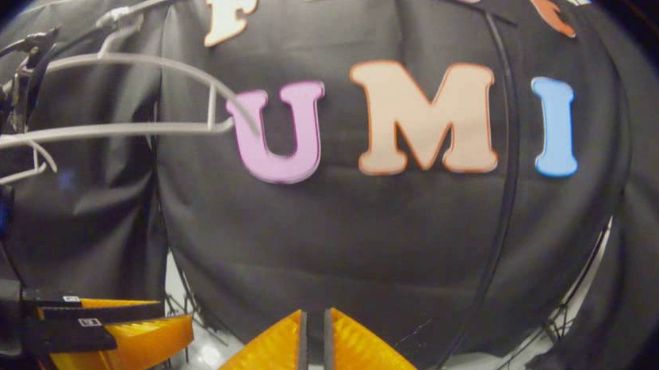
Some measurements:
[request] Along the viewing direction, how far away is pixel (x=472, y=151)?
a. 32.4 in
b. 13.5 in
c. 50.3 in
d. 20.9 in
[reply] d.
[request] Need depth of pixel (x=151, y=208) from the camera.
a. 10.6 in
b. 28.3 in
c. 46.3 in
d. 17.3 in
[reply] b.
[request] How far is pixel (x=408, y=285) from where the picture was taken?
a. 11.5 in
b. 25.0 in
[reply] b.
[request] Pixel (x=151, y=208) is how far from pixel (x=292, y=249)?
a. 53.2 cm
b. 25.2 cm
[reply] a.
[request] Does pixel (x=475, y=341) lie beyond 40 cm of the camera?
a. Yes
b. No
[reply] a.
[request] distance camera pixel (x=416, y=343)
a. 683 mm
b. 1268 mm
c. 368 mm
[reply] a.
